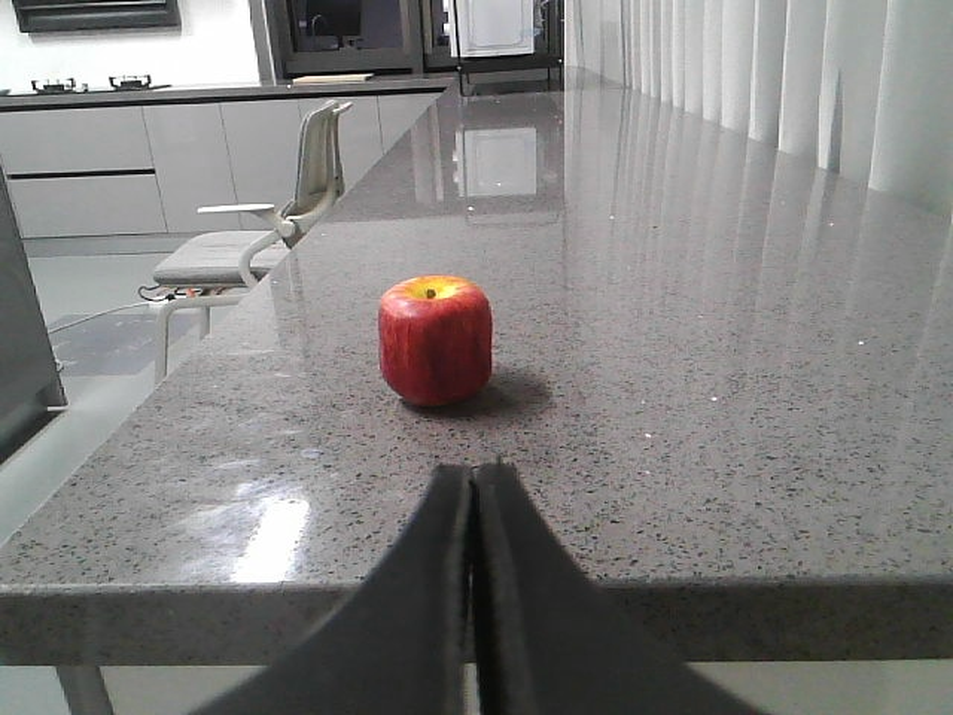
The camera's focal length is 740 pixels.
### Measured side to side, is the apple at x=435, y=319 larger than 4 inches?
no

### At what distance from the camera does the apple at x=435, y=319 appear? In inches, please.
15.1 inches

